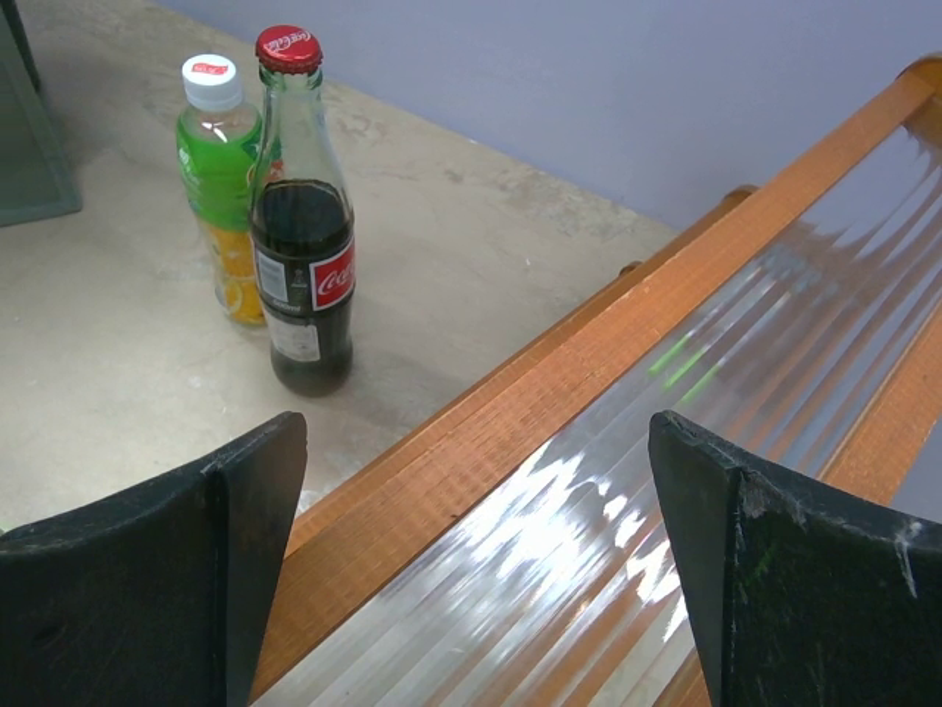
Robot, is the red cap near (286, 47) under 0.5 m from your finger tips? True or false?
True.
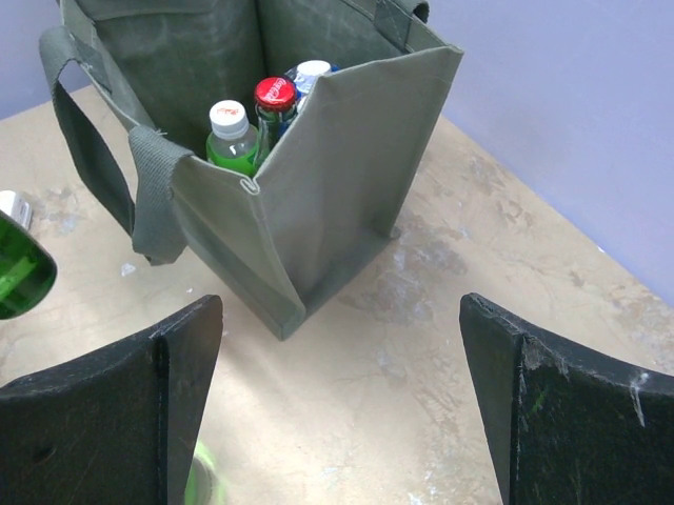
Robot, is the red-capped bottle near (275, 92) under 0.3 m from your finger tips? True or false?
True.
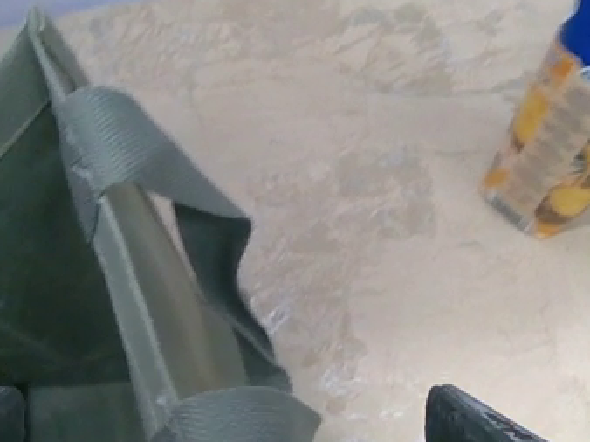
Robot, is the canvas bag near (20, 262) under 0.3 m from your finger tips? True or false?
True.
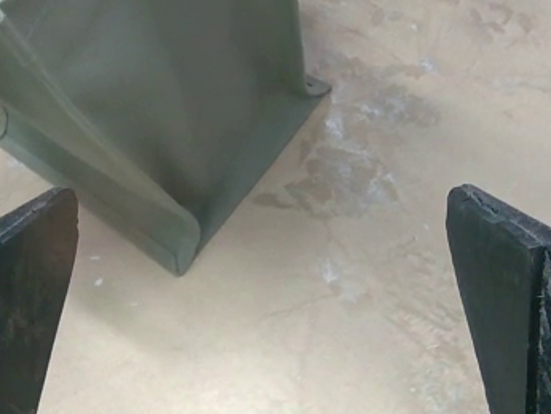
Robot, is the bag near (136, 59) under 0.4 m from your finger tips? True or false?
True.
